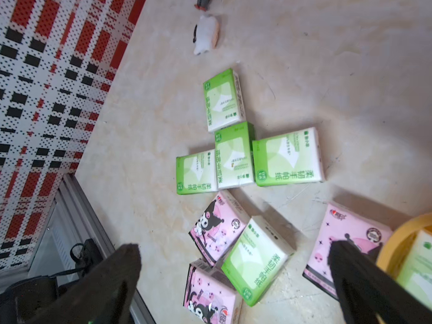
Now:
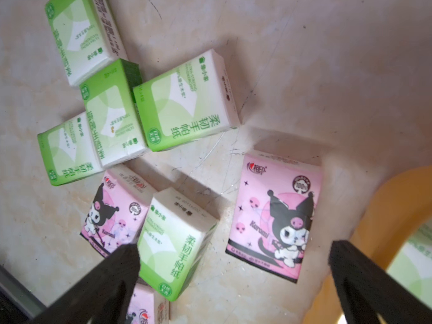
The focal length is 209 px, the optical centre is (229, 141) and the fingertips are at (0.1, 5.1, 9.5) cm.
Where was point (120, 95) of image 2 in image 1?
[243, 144]
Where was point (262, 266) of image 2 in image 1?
[333, 295]
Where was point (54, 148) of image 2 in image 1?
[186, 168]
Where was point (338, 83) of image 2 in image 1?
[409, 165]
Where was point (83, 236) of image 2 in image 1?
[190, 235]
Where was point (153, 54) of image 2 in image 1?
[264, 119]
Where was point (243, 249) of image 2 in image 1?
[318, 275]
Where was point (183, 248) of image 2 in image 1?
[269, 263]
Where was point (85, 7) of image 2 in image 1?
[231, 87]
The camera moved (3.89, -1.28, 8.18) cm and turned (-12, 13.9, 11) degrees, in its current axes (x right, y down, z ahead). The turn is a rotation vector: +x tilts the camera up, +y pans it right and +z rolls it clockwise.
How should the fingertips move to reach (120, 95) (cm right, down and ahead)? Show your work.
In image 1: (243, 144)
Lens distortion: small
With the camera's turn undone = (243, 144) rotated by (12, -13.9, -11) degrees = (188, 102)
Shift in x = 188 - 120 = 68 px
Pixels from centre = 188 - 229 = -41 px
Depth = (focal length × move right - pixels from centre × move ahead) / shift = (209 × 3.89 - (-41) × 8.18) / 68 = (813.01 - (-335.38)) / 68 = 1148.39 / 68 = 16.9 cm
Right of the camera ≈ -8.8 cm
Down from the camera ≈ -3.4 cm
From the fingertips = (right, down, depth) - fingertips = (-8.8, -3.4, 16.9) - (0.1, 5.1, 9.5) = (-8.9, -8.5, 7.4) cm
Between the fingers? no
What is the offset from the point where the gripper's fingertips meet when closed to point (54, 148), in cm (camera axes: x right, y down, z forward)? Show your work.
In image 1: (186, 168)
Lens distortion: small
With the camera's turn undone = (186, 168) rotated by (12, -13.9, -11) degrees = (132, 138)
Shift in x = 132 - 54 = 78 px
Pixels from centre = 132 - 229 = -97 px
Depth = (focal length × move right - pixels from centre × move ahead) / shift = (209 × 3.89 - (-97) × 8.18) / 78 = (813.01 - (-793.46)) / 78 = 1606.47 / 78 = 20.6 cm
Right of the camera ≈ -17.4 cm
Down from the camera ≈ 0.7 cm
From the fingertips = (right, down, depth) - fingertips = (-17.4, 0.7, 20.6) - (0.1, 5.1, 9.5) = (-17.5, -4.4, 11.1) cm
Between the fingers? no
